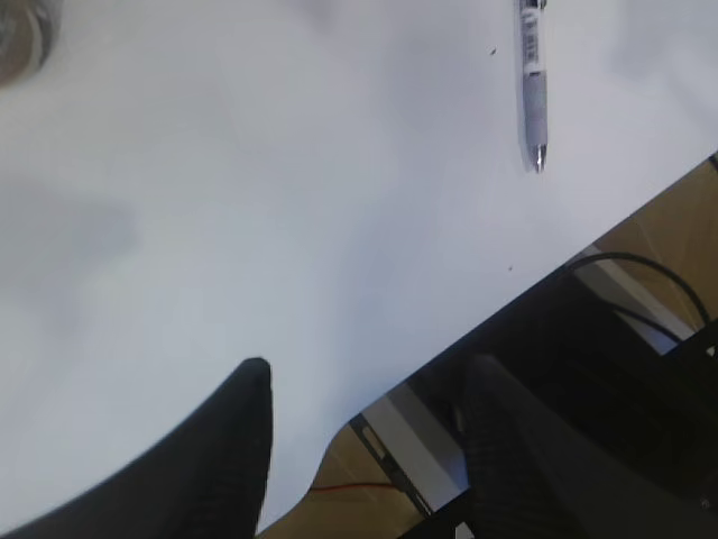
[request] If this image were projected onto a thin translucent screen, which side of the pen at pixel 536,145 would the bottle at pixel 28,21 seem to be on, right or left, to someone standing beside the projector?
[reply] Left
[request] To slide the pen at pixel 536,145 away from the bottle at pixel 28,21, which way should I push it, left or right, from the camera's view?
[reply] Right
